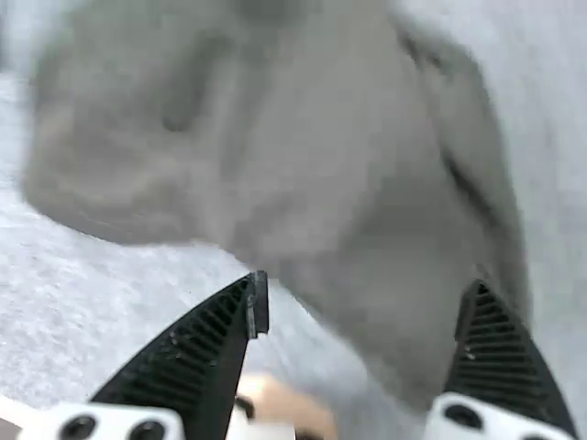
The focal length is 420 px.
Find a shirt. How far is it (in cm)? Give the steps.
Location: (303, 166)
Edge pixels: (62, 26), (524, 272)
Apparent span = sqrt((524 - 62)^2 + (272 - 26)^2) = 523 px
Actual span ≈ 29.7 cm
Depth = focal length * actual span / apparent span = 420 * 29.7 / 523 = 23.9 cm
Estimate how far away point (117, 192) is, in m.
0.24
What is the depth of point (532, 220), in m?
0.25
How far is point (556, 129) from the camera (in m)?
0.24
